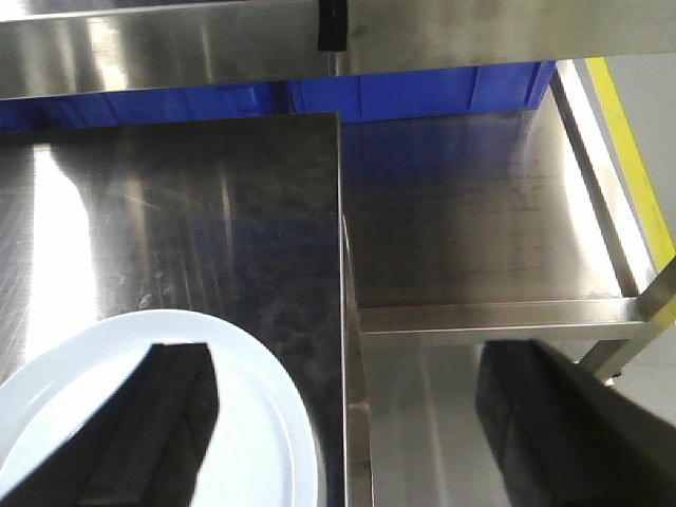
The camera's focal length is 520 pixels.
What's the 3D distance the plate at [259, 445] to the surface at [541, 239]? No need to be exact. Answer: Close to 26 inches.
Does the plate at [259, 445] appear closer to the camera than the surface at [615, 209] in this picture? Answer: Yes.
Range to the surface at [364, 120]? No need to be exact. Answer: Close to 40 inches.
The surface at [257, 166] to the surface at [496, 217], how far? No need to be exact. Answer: 23 inches or so.
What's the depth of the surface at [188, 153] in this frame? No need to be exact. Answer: About 16 inches from the camera.
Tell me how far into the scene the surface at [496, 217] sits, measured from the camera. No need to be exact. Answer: It's 34 inches away.
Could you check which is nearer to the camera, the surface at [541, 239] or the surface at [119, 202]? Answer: The surface at [119, 202], I think.
